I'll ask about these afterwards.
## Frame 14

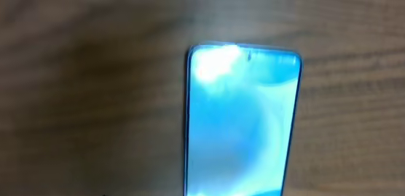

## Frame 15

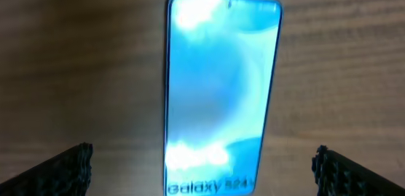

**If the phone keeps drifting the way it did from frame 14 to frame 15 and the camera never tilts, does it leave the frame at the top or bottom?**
top

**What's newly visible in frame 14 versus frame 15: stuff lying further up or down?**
up

